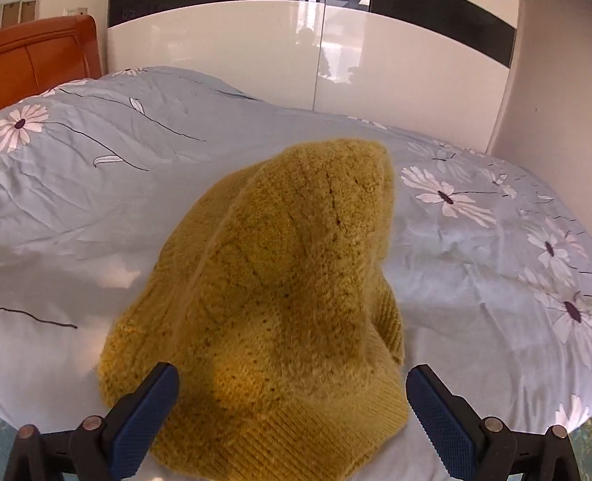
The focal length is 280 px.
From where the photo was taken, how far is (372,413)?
0.447ft

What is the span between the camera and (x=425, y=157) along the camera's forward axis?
28.09 inches

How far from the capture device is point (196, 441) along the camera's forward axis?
0.12 m

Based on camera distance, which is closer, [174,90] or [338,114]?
[174,90]

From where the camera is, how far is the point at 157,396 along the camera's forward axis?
0.08m

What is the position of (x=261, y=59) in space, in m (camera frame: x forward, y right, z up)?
(1.036, -0.142, 0.819)

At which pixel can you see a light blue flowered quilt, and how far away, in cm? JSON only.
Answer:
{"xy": [61, 192], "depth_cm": 34.1}

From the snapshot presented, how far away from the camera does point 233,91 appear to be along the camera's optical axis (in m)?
0.94

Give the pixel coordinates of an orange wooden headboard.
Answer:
(7, 80)

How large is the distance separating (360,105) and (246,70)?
0.54 metres

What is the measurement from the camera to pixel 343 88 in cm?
113.3

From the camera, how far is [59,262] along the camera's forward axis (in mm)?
259

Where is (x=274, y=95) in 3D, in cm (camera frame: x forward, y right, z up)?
(114.4, -9.1, 67.4)

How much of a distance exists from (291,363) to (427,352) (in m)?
0.16

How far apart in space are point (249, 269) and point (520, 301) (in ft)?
1.21

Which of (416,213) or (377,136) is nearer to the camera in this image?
(416,213)

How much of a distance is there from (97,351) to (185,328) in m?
0.10

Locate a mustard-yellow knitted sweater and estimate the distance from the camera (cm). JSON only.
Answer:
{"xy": [285, 291], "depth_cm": 14.3}

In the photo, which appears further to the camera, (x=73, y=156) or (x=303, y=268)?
(x=73, y=156)

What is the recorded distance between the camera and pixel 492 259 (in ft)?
1.17
